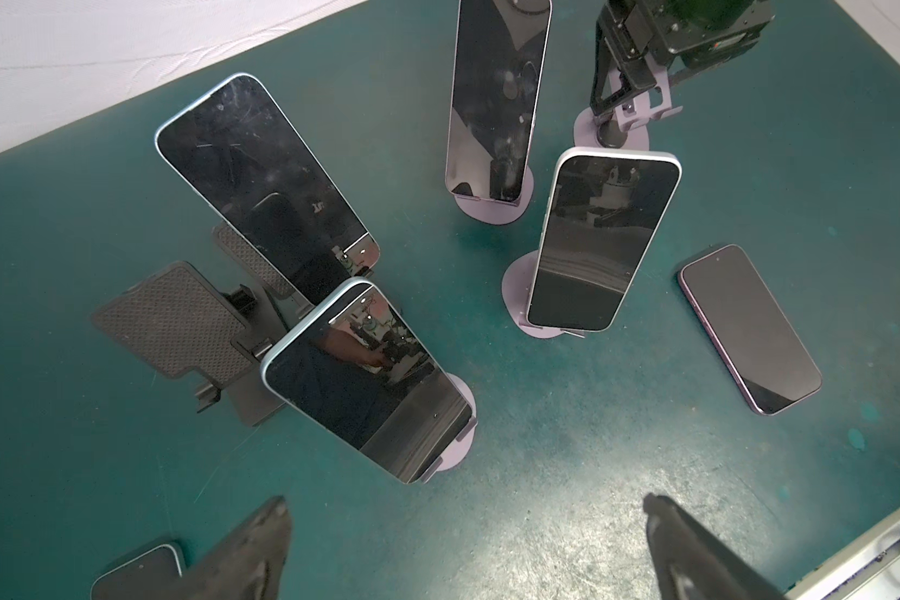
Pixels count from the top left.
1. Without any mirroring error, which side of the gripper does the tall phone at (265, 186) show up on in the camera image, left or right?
Left.
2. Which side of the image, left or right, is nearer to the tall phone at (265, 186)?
Left.
